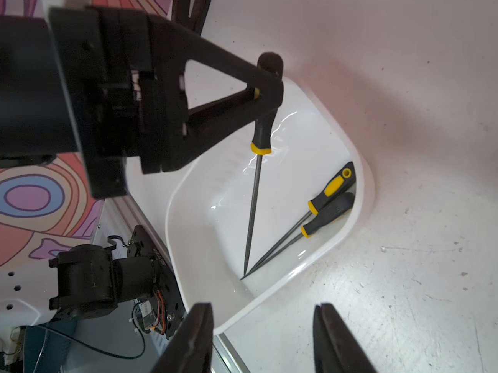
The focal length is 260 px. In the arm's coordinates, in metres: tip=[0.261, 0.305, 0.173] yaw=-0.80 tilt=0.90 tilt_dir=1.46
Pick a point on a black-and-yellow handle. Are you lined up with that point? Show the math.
Black-and-yellow handle: at (345, 178)
Where the gripper would land if it went straight down: (388, 267)
Error right in the picture: about -0.029 m
Error up in the picture: about 0.073 m
Picture right, in the arm's axes = (cos(yaw), sin(yaw)) = (cos(-0.80), sin(-0.80)) = (0.697, -0.717)
Picture up, in the arm's axes = (-sin(yaw), cos(yaw)) = (0.717, 0.697)
Move = error right * picture right + error up * picture up = -0.029 * (0.697, -0.717) + 0.073 * (0.717, 0.697) = (0.032, 0.072) m
Goal = tip + move = (0.261, 0.305) + (0.032, 0.072) = (0.293, 0.377) m
Distance to move = sqrt(0.032^2 + 0.072^2) = 0.079 m
Lined up (within 0.02 m)? 0.079 >= 0.02, so no
